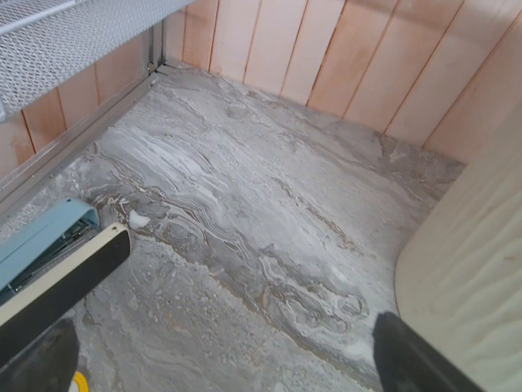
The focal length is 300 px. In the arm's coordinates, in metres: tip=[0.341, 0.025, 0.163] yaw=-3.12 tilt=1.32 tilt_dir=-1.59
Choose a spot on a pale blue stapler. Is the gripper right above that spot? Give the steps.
Pale blue stapler: pixel (27, 255)
Going straight down, the gripper lands: below the picture
Error right in the picture ≈ -0.126 m
Error up in the picture ≈ 0.087 m
Picture right, in the arm's axes = (cos(yaw), sin(yaw)) = (cos(-3.12), sin(-3.12)) = (-1.000, -0.022)
Picture up, in the arm's axes = (-sin(yaw), cos(yaw)) = (0.022, -1.000)
Move = error right × picture right + error up × picture up = -0.126 × (-1.000, -0.022) + 0.087 × (0.022, -1.000) = (0.128, -0.084) m
New position = tip + move = (0.341, 0.025) + (0.128, -0.084) = (0.469, -0.059) m
Length of the move = √(0.128² + (-0.084)²) = 0.153 m
Lined up (within 0.02 m)? 0.153 ≥ 0.02, so no
